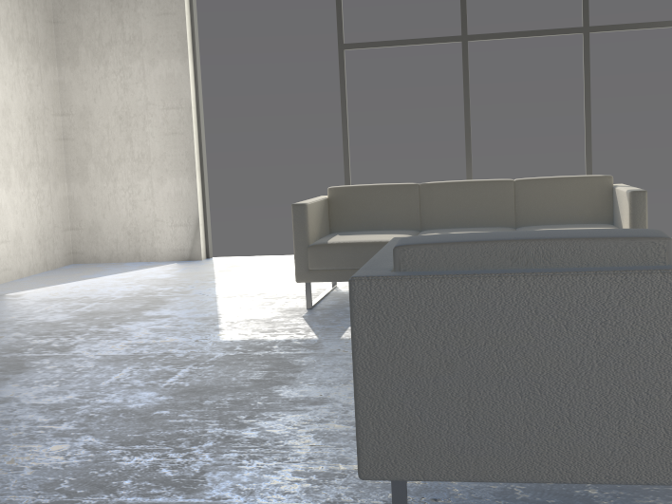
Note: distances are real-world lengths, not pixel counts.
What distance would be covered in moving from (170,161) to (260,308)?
2.82 m

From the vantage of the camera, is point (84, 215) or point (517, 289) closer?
point (517, 289)

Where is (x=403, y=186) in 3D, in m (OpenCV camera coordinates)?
(0.41, -0.40, 5.10)

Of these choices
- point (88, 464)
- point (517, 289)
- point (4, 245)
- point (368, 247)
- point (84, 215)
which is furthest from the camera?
point (84, 215)

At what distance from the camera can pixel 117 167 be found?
24.0 ft

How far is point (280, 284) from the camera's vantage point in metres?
5.68

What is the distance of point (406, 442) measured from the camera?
1764 mm

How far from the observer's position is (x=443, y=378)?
173cm

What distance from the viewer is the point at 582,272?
166 centimetres

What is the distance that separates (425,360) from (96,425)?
148 cm

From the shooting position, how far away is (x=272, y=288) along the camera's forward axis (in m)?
5.53

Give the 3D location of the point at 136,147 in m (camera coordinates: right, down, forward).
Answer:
(-1.72, -0.90, 7.27)

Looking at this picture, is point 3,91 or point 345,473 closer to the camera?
point 345,473

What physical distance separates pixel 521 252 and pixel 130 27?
612cm

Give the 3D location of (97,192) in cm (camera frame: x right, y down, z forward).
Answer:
(-208, -52, 738)

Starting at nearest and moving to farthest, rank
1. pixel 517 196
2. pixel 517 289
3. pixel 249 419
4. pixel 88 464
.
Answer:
pixel 517 289
pixel 88 464
pixel 249 419
pixel 517 196

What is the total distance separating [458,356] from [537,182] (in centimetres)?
342

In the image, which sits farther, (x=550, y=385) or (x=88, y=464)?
(x=88, y=464)

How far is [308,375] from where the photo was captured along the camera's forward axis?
3.29m

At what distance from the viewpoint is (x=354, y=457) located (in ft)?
7.79

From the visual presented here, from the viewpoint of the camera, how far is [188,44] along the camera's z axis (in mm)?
7088

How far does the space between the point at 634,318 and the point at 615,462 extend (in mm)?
297

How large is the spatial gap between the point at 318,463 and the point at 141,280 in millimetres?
4131
